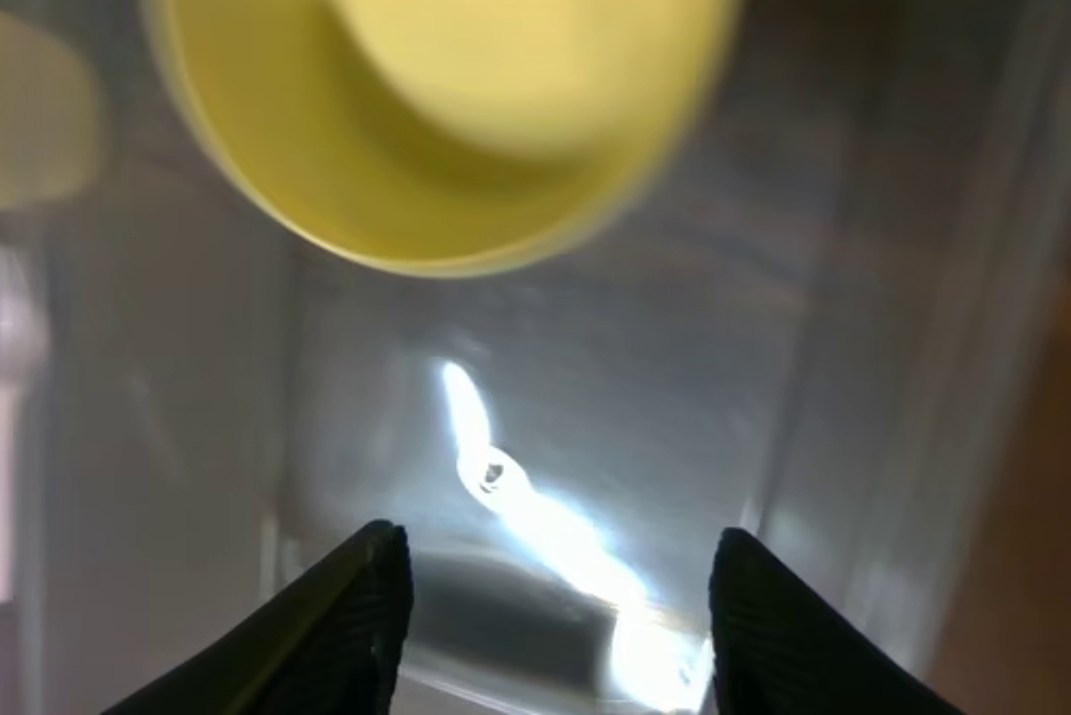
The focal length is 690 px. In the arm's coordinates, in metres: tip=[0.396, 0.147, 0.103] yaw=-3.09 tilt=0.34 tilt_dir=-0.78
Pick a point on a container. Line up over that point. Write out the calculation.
Container: pixel (745, 370)
Going straight down, the gripper lands at: (643, 382)
Error right in the image ~ 0.028 m
Error up in the image ~ 0.005 m
Image right, in the arm's axes = (cos(yaw), sin(yaw)) = (cos(-3.09), sin(-3.09)) = (-0.999, -0.052)
Image up, in the arm's axes = (-sin(yaw), cos(yaw)) = (0.052, -0.999)
Move = error right * image right + error up * image up = 0.028 * (-0.999, -0.052) + 0.005 * (0.052, -0.999) = (-0.028, -0.006) m
Goal = tip + move = (0.396, 0.147) + (-0.028, -0.006) = (0.368, 0.141) m
Length of the move = sqrt((-0.028)**2 + (-0.006)**2) = 0.029 m
Lined up to begin with (within 0.02 m)? 0.029 >= 0.02, so no
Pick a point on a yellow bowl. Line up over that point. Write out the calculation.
Yellow bowl: pixel (299, 156)
Going straight down, the gripper lands at: (643, 382)
Error right in the image ~ -0.072 m
Error up in the image ~ 0.061 m
Image right, in the arm's axes = (cos(yaw), sin(yaw)) = (cos(-3.09), sin(-3.09)) = (-0.999, -0.052)
Image up, in the arm's axes = (-sin(yaw), cos(yaw)) = (0.052, -0.999)
Move = error right * image right + error up * image up = -0.072 * (-0.999, -0.052) + 0.061 * (0.052, -0.999) = (0.075, -0.057) m
Goal = tip + move = (0.396, 0.147) + (0.075, -0.057) = (0.471, 0.090) m
Length of the move = sqrt(0.075**2 + (-0.057)**2) = 0.094 m
Lined up to begin with (within 0.02 m)? 0.094 >= 0.02, so no
